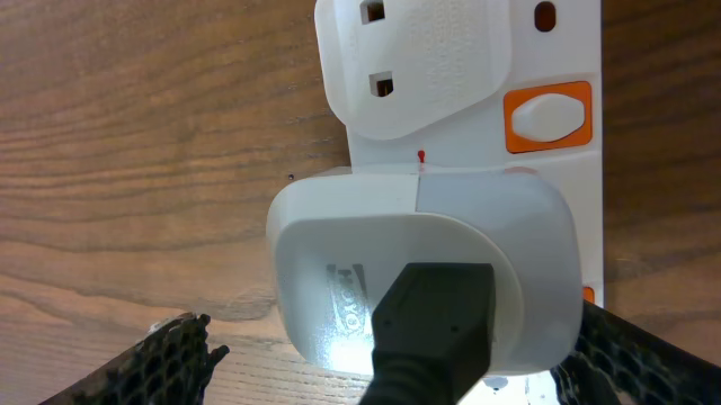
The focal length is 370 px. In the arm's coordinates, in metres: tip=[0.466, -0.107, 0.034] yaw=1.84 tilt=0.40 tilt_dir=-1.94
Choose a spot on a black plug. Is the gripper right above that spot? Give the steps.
Black plug: at (434, 311)
Where the gripper would land: (356, 334)
Error right in the picture ≈ 0.023 m
Error up in the picture ≈ 0.027 m
Picture right, in the arm's axes = (cos(yaw), sin(yaw)) = (cos(1.84), sin(1.84)) = (-0.266, 0.964)
Picture up, in the arm's axes = (-sin(yaw), cos(yaw)) = (-0.964, -0.266)
Move = error right · picture right + error up · picture up = 0.023 · (-0.266, 0.964) + 0.027 · (-0.964, -0.266) = (-0.032, 0.015) m
Goal = tip + move = (0.466, -0.107) + (-0.032, 0.015) = (0.434, -0.092) m
Distance to move = √((-0.032)² + 0.015²) = 0.035 m
Lined up (within 0.02 m)? 0.035 ≥ 0.02, so no
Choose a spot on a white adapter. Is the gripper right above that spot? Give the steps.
White adapter: at (462, 78)
Where the gripper would land: (356, 334)
Error right in the picture ≈ 0.022 m
Error up in the picture ≈ 0.064 m
Picture right, in the arm's axes = (cos(yaw), sin(yaw)) = (cos(1.84), sin(1.84)) = (-0.266, 0.964)
Picture up, in the arm's axes = (-sin(yaw), cos(yaw)) = (-0.964, -0.266)
Move = error right · picture right + error up · picture up = 0.022 · (-0.266, 0.964) + 0.064 · (-0.964, -0.266) = (-0.068, 0.004) m
Goal = tip + move = (0.466, -0.107) + (-0.068, 0.004) = (0.398, -0.103) m
Distance to move = √((-0.068)² + 0.004²) = 0.068 m
Lined up (within 0.02 m)? 0.068 ≥ 0.02, so no
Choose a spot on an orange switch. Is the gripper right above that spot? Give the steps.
Orange switch: at (577, 90)
Where the gripper would land: (356, 334)
Error right in the picture ≈ 0.048 m
Error up in the picture ≈ 0.061 m
Picture right, in the arm's axes = (cos(yaw), sin(yaw)) = (cos(1.84), sin(1.84)) = (-0.266, 0.964)
Picture up, in the arm's axes = (-sin(yaw), cos(yaw)) = (-0.964, -0.266)
Move = error right · picture right + error up · picture up = 0.048 · (-0.266, 0.964) + 0.061 · (-0.964, -0.266) = (-0.072, 0.030) m
Goal = tip + move = (0.466, -0.107) + (-0.072, 0.030) = (0.394, -0.077) m
Distance to move = √((-0.072)² + 0.030²) = 0.078 m
Lined up (within 0.02 m)? 0.078 ≥ 0.02, so no
